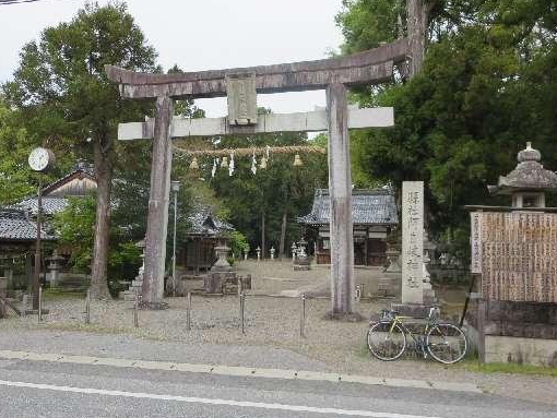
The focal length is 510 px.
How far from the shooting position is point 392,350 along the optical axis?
351 inches

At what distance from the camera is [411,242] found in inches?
439

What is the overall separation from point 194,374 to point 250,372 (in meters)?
0.84

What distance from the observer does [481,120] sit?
1879 centimetres

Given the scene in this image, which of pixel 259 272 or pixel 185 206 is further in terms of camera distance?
pixel 259 272

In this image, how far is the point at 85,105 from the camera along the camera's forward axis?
60.3 feet

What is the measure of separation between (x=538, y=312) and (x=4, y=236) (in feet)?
66.5

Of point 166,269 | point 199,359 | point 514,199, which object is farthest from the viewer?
point 166,269

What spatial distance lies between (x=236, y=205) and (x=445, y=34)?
110ft

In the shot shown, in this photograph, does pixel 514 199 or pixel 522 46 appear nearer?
pixel 514 199

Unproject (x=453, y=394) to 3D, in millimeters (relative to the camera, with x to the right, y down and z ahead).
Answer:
(2300, 2442, 6700)

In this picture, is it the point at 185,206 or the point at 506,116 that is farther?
the point at 185,206

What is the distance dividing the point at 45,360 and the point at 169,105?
932 cm

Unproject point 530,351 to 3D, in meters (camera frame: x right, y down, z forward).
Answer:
(4.15, 2.37, 8.50)

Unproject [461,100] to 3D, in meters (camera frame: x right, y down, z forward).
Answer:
(6.52, -3.86, 18.52)

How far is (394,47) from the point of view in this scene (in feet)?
45.1

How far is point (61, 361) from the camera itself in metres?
7.93

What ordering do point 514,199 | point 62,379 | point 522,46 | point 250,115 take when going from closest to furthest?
point 62,379
point 514,199
point 250,115
point 522,46

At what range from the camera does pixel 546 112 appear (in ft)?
52.3

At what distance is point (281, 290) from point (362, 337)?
13.9 metres

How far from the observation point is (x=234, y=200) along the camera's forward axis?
5566 cm

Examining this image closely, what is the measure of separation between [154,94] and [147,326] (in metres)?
7.33

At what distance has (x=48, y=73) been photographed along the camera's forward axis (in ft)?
61.7
